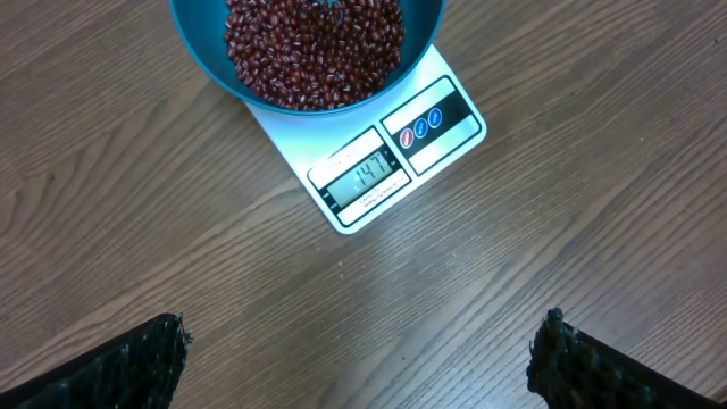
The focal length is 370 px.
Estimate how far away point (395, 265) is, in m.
0.317
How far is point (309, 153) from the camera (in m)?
0.298
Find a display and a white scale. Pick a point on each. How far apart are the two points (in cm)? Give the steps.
Display: at (361, 177), depth ≈ 30.2 cm
White scale: at (365, 153), depth ≈ 30.0 cm
Difference across the image ≈ 1.9 cm
Depth difference = 30.2 - 30.0 = 0.2 cm
Total distance = √(difference across the image² + depth difference²) = √(1.9² + 0.2²) = 1.9 cm
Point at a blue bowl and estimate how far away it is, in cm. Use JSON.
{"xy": [208, 43], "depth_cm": 24.5}
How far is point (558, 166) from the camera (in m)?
0.323
